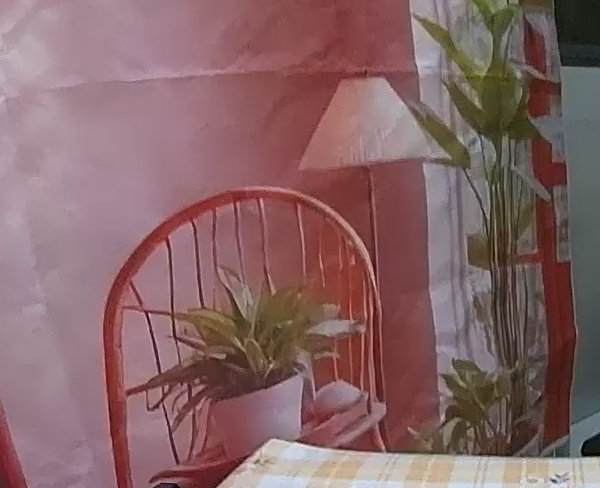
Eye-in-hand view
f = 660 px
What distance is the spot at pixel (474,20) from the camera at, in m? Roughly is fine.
1.03 metres
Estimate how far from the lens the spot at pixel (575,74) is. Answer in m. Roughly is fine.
1.60 metres
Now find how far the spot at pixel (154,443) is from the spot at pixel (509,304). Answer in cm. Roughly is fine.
67 centimetres
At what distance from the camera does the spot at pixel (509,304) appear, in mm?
1121 millimetres
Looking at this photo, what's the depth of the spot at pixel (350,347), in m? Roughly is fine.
0.92 metres
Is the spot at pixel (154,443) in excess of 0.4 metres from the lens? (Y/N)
Y
